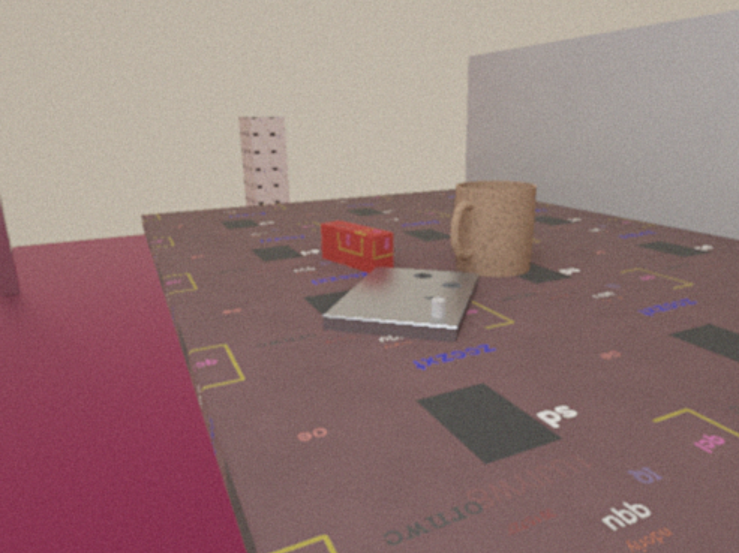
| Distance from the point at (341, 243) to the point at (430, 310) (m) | 0.223 |
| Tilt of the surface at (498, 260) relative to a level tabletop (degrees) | 87 |
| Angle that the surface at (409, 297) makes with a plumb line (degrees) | 90 |
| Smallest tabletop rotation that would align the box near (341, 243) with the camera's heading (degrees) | 38 |
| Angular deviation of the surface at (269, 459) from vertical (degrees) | 90 |
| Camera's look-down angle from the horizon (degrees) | 16 |
